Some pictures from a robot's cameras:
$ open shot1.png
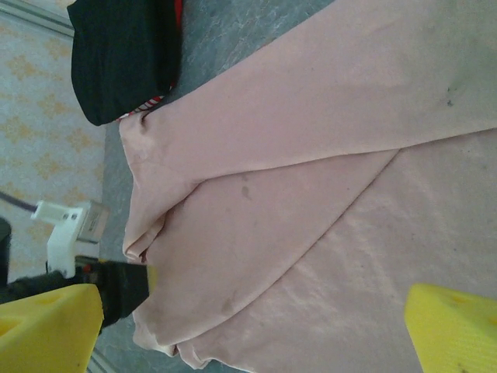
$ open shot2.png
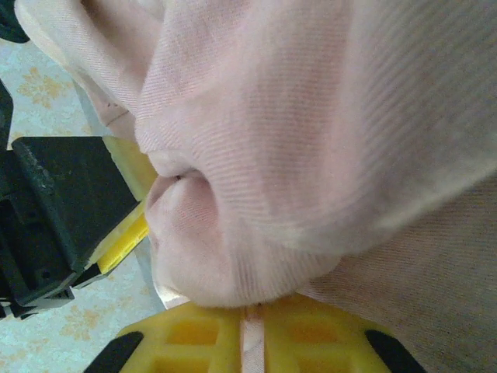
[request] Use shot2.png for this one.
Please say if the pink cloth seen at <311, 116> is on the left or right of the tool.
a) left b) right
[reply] b
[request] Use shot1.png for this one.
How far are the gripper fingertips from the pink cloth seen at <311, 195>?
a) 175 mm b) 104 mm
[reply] a
